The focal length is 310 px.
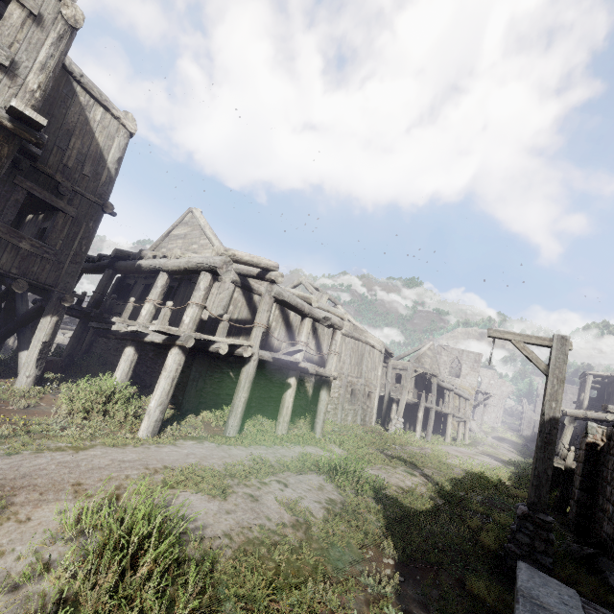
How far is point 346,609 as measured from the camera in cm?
381

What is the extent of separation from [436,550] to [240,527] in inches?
157

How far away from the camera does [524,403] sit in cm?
5809

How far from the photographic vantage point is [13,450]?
4.78 meters

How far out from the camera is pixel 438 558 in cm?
544

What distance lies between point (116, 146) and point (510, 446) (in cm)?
5058

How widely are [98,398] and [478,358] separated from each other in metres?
46.2

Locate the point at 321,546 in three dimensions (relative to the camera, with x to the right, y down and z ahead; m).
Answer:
(0.23, 3.67, 4.71)

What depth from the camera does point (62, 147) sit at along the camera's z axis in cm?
805

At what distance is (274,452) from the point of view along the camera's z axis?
27.0 feet

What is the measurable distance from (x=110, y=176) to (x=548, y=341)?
12.2 metres

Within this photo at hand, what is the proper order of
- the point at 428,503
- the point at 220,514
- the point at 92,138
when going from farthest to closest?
1. the point at 92,138
2. the point at 428,503
3. the point at 220,514

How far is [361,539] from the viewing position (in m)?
5.24

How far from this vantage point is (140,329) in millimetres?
8367

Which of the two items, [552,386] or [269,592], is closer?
[269,592]

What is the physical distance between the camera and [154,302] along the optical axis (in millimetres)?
9508

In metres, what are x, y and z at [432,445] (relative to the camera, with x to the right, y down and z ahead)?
(7.62, 8.44, 18.69)

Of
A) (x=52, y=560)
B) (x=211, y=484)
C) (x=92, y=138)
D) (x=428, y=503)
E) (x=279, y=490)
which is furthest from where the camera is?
(x=92, y=138)

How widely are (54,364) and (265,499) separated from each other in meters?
8.73

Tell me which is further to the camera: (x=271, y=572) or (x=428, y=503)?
(x=428, y=503)

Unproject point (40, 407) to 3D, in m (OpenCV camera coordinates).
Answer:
(-6.33, 2.38, 7.30)

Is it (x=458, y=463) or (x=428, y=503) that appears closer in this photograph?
(x=428, y=503)

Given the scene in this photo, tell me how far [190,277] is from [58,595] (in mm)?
11348
